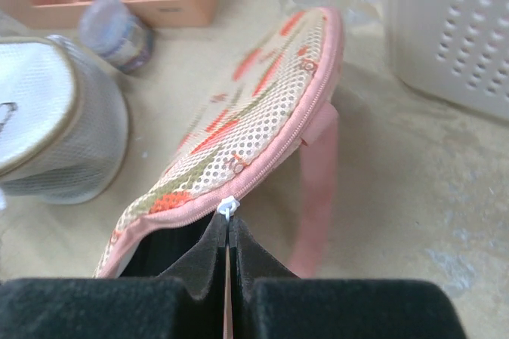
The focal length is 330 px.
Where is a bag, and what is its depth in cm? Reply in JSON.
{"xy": [16, 126], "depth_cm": 27.5}
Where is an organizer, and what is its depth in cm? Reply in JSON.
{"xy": [466, 45], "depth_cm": 16.5}
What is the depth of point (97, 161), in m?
0.311
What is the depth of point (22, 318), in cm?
3.2
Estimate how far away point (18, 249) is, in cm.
38.7
